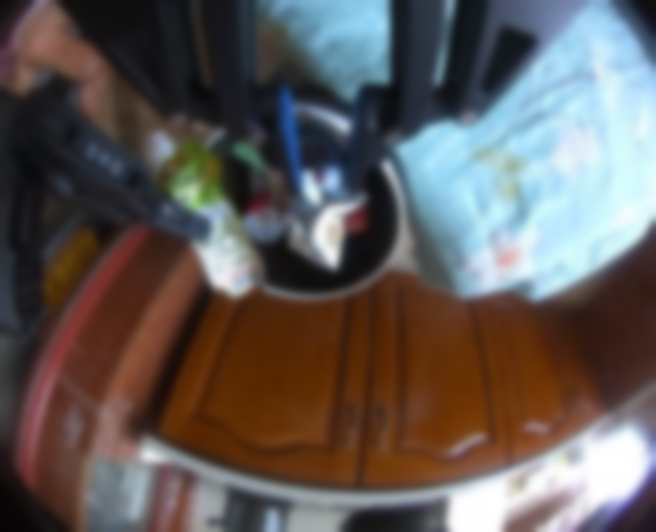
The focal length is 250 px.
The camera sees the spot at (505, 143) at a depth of 6 inches.
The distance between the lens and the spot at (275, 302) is 27 inches.
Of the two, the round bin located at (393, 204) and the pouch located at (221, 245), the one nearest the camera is the pouch.
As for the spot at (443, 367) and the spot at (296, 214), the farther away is the spot at (443, 367).
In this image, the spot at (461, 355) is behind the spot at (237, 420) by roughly 8 inches.
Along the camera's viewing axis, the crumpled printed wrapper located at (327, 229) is 5 inches out.
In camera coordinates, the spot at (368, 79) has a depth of 6 inches.
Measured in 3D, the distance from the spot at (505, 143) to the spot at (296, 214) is 7 inches.
